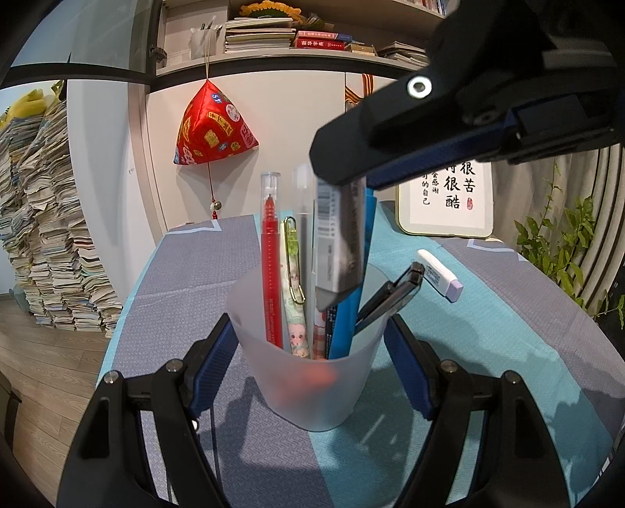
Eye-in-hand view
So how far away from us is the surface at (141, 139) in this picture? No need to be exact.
44 cm.
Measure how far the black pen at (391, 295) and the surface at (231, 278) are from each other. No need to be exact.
21 cm.
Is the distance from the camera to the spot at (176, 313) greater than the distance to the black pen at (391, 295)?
Yes.
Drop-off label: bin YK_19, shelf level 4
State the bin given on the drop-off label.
YK_19
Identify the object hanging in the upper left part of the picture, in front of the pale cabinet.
It is a red pyramid-shaped hanging ornament with colorful patterns.
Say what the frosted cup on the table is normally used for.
It is normally used for holding things such as pens or drinks.
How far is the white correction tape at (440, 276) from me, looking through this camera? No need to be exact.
23 cm.
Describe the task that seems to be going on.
Handling stationery at a pen cup
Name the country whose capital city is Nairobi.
Kenya
